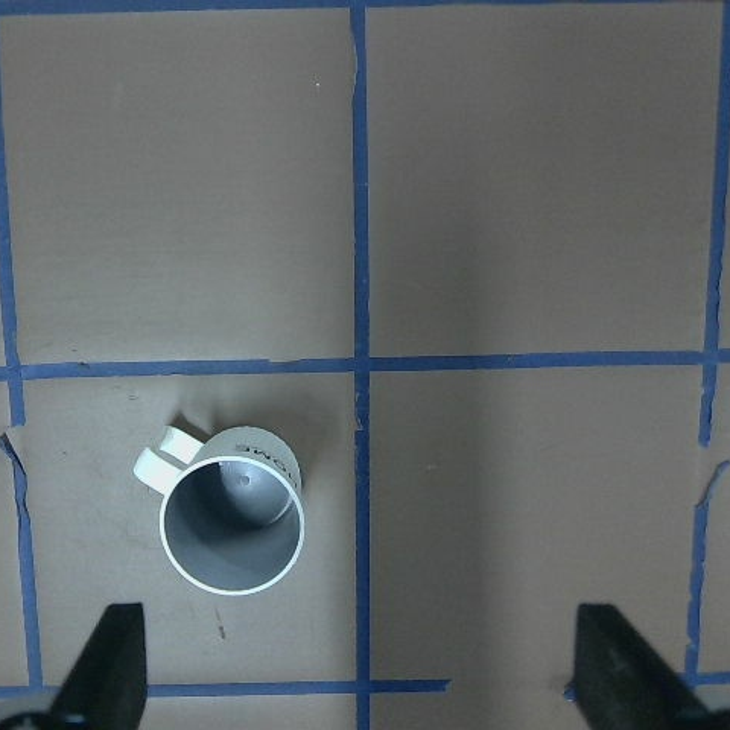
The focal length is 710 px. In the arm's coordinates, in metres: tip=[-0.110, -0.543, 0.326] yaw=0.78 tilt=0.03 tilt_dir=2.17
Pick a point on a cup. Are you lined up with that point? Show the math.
Cup: at (230, 517)
Going straight down, the gripper lands at: (319, 410)
Error right in the image ≈ -0.065 m
Error up in the image ≈ -0.075 m
Image right, in the arm's axes = (cos(yaw), sin(yaw)) = (cos(0.78), sin(0.78)) = (0.711, 0.703)
Image up, in the arm's axes = (-sin(yaw), cos(yaw)) = (-0.703, 0.711)
Move = error right * image right + error up * image up = -0.065 * (0.711, 0.703) + (-0.075) * (-0.703, 0.711) = (0.007, -0.099) m
New position = tip + move = (-0.110, -0.543) + (0.007, -0.099) = (-0.103, -0.642) m
Length of the move = sqrt(0.007^2 + (-0.099)^2) = 0.099 m
Lined up (within 0.02 m)? 0.099 >= 0.02, so no
